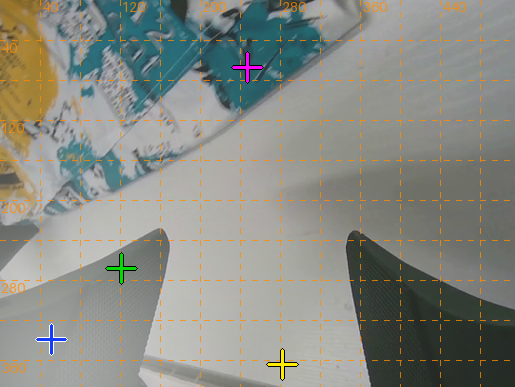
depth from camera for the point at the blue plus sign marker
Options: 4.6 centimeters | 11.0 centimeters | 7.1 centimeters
7.1 centimeters
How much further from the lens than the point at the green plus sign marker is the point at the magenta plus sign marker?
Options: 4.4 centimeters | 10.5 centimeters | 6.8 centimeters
6.8 centimeters
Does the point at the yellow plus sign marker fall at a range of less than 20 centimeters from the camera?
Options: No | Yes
No
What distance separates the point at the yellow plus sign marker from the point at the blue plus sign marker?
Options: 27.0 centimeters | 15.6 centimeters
27.0 centimeters
